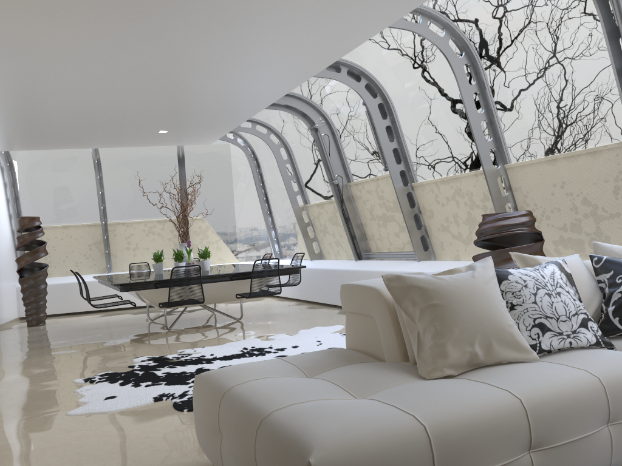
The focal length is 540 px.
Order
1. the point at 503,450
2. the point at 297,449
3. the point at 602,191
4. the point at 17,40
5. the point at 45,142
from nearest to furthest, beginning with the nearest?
the point at 297,449 → the point at 503,450 → the point at 17,40 → the point at 602,191 → the point at 45,142

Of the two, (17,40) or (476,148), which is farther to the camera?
(476,148)

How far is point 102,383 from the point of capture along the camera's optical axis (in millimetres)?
4599

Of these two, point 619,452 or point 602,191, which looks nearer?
point 619,452

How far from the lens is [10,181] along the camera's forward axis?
983cm

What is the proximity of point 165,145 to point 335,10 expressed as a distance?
569 centimetres

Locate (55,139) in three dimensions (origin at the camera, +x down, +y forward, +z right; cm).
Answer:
(-142, 815, -387)

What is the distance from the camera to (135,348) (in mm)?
6218

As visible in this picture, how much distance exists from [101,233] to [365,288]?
28.7 ft

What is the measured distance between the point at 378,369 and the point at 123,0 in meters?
3.11

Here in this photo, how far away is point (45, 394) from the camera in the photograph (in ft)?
14.5

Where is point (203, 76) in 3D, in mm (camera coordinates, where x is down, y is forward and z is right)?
(-1643, 5660, -1126)

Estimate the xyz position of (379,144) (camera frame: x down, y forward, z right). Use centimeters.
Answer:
(-113, 686, 88)

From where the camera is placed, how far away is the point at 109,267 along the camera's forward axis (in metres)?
10.8

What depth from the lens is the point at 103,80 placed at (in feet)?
18.2

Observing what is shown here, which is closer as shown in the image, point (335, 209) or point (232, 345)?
point (232, 345)

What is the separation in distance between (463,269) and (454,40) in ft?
11.5

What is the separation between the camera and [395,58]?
6153 millimetres

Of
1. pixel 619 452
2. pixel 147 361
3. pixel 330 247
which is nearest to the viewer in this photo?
pixel 619 452

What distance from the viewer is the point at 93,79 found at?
5.48m

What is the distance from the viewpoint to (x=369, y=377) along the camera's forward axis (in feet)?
7.89

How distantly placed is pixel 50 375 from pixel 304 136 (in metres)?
5.38

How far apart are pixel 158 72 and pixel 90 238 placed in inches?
238
